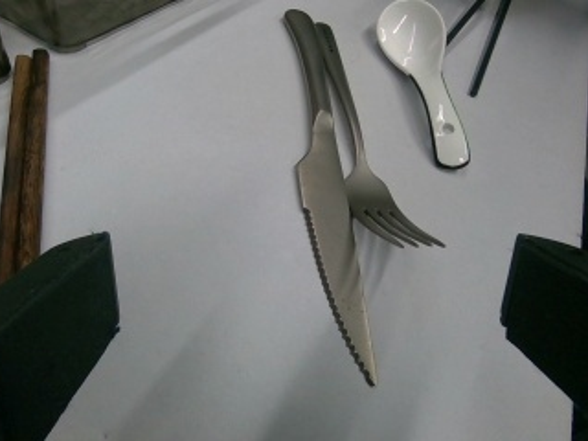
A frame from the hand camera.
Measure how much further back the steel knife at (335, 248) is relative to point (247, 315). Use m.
0.022
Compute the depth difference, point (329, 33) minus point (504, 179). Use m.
0.041
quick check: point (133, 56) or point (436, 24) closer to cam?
point (133, 56)
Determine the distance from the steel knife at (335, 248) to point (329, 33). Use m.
0.164
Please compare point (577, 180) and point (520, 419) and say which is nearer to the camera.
point (520, 419)
